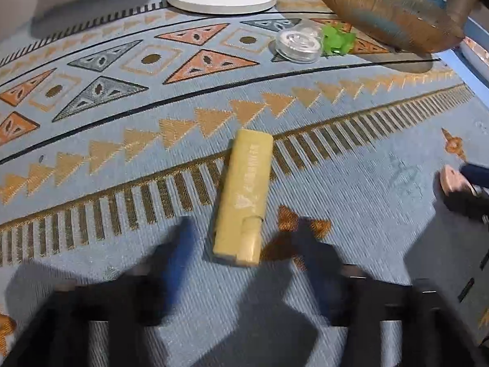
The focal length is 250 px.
Does the yellow case surpass 10 millimeters in width?
Answer:
yes
What distance is the yellow case from the camera at?
Answer:
130 millimeters
